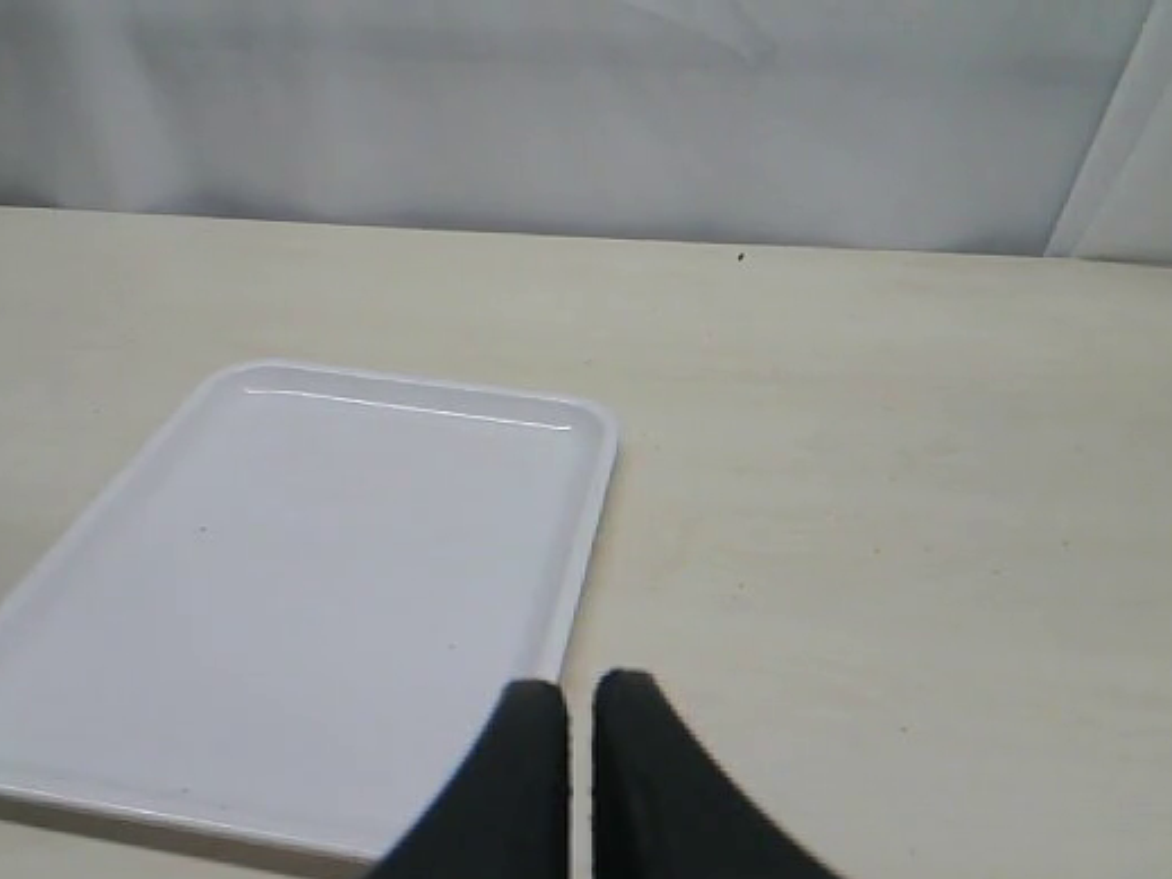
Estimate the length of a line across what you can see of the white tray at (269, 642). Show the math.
Real span ~ 19.6 cm
Edges: (46, 556), (562, 647)
Apparent span = sqrt((562 - 46)**2 + (647 - 556)**2) = 524 px
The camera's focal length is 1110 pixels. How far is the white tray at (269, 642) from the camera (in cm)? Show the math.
Depth = focal length * real span / apparent span = 1110 * 19.6 / 524 = 41.5 cm
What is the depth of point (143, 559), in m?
0.43
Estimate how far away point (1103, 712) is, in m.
0.37
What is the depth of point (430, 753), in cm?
35.5
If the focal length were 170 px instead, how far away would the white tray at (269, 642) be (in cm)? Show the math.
Depth = focal length * real span / apparent span = 170 * 19.6 / 524 = 6.4 cm
